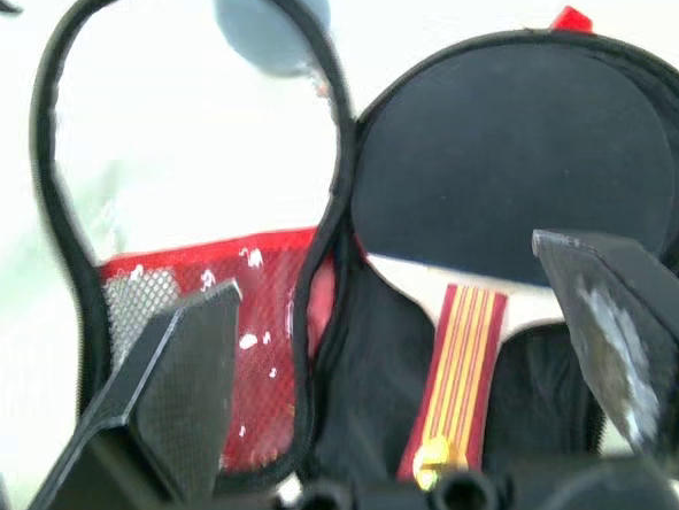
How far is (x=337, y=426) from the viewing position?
198 millimetres

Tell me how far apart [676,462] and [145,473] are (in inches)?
2.91

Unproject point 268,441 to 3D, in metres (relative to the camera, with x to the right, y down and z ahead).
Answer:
(-0.032, 0.083, 0.202)

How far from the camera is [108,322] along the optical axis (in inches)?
9.29

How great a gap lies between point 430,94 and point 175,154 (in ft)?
0.52

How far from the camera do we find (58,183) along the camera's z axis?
27.5cm

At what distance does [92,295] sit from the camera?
239 mm

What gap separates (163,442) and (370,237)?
0.17m

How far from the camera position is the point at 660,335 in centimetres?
6.1

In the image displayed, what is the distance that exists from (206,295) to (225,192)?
183mm

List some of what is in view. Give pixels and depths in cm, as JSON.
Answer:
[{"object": "striped wooden handle", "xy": [458, 356], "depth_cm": 19.3}]

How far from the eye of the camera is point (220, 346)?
9.2cm

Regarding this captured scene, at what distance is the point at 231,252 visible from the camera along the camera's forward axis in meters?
0.24

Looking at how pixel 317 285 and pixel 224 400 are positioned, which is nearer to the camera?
pixel 224 400

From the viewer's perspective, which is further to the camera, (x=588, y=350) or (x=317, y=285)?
(x=317, y=285)

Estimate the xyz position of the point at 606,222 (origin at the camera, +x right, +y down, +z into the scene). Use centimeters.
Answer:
(11.8, -1.5, 19.8)

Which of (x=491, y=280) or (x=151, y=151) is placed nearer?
(x=491, y=280)

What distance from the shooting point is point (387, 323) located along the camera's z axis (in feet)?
0.68
